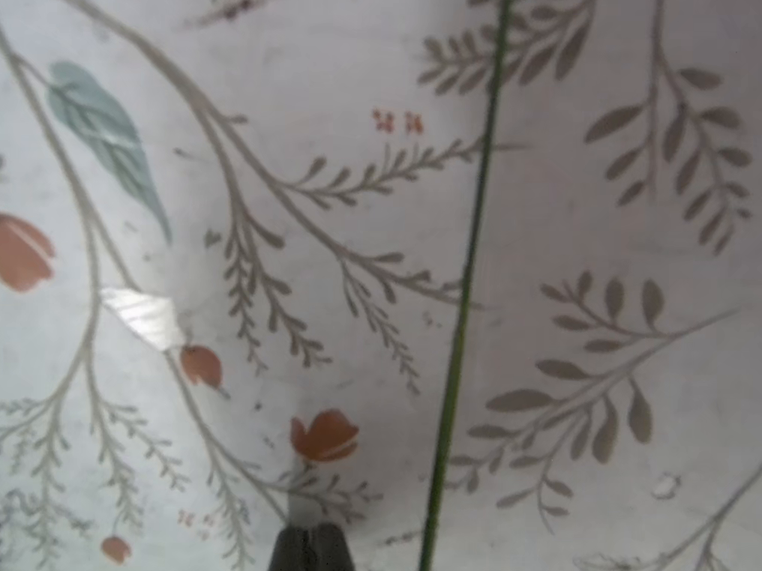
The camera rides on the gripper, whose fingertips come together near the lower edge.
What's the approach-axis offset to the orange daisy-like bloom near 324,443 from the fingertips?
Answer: 0.6 centimeters
